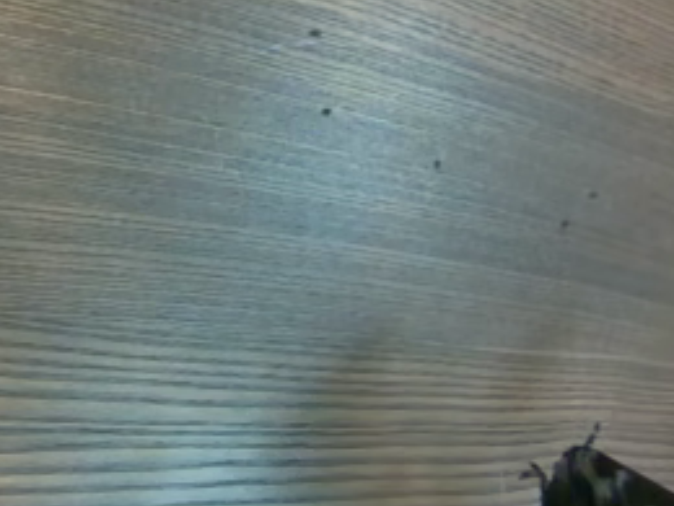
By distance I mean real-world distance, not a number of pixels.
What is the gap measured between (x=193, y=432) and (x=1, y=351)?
0.281 ft

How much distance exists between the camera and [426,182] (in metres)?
0.34

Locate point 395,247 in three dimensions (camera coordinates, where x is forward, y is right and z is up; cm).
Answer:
(34.2, 2.1, 0.2)

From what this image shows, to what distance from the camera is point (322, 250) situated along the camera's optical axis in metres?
0.32

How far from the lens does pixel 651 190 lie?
0.43 m

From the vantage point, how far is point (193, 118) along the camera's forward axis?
0.27 m

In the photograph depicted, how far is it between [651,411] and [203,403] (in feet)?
0.93

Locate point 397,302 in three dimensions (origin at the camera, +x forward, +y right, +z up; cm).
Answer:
(35.4, 2.3, -1.9)

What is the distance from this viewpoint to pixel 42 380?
0.27 metres

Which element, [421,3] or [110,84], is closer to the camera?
[110,84]

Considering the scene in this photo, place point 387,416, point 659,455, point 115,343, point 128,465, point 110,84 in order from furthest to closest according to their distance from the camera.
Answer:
point 659,455 → point 387,416 → point 128,465 → point 115,343 → point 110,84

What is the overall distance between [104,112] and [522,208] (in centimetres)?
19.7

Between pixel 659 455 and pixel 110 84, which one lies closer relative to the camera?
pixel 110 84

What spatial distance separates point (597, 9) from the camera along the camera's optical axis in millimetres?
364

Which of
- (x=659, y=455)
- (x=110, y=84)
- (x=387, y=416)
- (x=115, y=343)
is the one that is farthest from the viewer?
(x=659, y=455)

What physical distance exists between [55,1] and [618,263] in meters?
0.30

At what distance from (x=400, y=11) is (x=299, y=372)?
0.14 m

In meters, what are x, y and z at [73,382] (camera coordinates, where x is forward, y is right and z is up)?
(0.275, -0.088, -0.044)

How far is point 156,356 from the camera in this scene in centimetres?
29.3

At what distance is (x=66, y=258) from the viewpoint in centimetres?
25.8

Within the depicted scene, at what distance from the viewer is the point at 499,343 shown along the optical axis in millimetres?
401

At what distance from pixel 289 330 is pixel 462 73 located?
4.63 inches

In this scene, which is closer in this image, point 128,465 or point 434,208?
point 128,465
